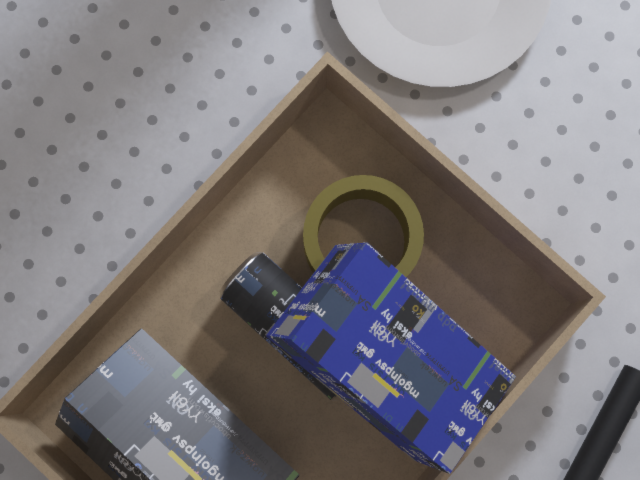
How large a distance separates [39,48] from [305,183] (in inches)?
10.56

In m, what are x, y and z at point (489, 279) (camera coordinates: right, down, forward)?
(0.147, 0.034, 0.890)

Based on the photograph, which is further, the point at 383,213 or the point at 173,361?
the point at 383,213

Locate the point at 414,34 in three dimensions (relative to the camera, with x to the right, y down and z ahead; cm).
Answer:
(8.5, -18.4, 91.8)

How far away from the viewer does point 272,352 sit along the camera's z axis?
34.67 inches

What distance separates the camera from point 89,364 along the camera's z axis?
2.881ft

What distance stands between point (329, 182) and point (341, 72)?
0.11 metres

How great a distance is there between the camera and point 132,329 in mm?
882

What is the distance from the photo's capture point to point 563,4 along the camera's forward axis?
0.93 meters

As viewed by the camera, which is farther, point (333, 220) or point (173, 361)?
point (333, 220)

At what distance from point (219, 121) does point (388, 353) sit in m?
0.28

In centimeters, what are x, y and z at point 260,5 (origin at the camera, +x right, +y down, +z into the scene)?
(-5.4, -21.2, 92.4)

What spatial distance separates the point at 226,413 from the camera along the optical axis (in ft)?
2.69

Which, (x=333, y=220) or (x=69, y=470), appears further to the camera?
(x=333, y=220)

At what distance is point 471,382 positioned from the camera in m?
0.79

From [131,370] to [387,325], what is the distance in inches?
8.17

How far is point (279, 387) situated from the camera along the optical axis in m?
0.88

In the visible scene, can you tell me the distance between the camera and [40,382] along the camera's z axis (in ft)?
2.75

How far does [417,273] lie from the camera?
89.0 centimetres

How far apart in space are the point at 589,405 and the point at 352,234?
251mm

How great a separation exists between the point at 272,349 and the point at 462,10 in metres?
0.35
